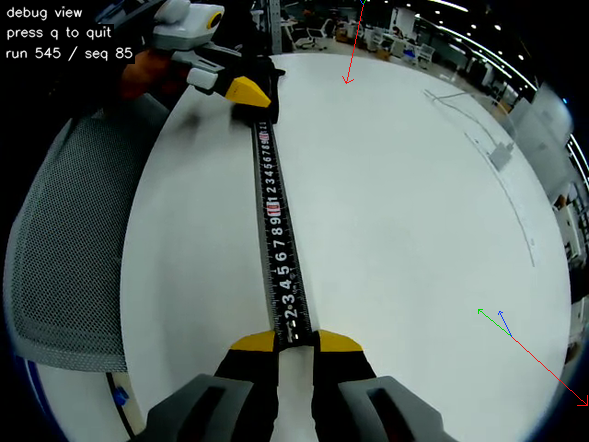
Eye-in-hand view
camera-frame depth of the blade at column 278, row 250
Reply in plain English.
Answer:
0.136 meters, roughly.
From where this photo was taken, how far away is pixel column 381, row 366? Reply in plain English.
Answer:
Pixel column 381, row 366 sits about 0.108 meters away.
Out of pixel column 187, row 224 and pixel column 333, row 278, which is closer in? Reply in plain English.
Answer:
Pixel column 333, row 278 is closer.
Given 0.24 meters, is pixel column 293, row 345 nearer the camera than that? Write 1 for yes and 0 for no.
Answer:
1
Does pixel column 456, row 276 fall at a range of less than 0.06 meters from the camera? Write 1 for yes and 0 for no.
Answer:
0
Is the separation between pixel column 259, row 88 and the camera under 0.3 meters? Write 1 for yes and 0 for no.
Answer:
1
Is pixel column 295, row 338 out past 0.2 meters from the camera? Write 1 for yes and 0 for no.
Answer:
0
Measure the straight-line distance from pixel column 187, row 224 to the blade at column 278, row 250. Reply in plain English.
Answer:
Roughly 0.091 meters in a straight line.
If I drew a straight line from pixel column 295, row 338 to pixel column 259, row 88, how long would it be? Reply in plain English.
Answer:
roughly 0.230 meters
